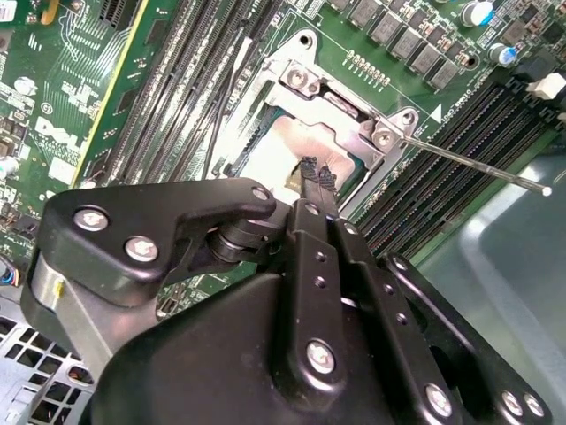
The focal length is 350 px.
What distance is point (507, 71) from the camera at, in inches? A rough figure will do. Somewhere near 6 in.
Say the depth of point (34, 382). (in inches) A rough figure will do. It's 9 in away.
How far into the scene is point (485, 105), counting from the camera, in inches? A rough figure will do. The camera is 6 in from point (485, 105).
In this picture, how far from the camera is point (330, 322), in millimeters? It's 72 mm away.
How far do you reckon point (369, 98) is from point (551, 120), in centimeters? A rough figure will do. The distance is about 8 cm.
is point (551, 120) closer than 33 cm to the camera yep
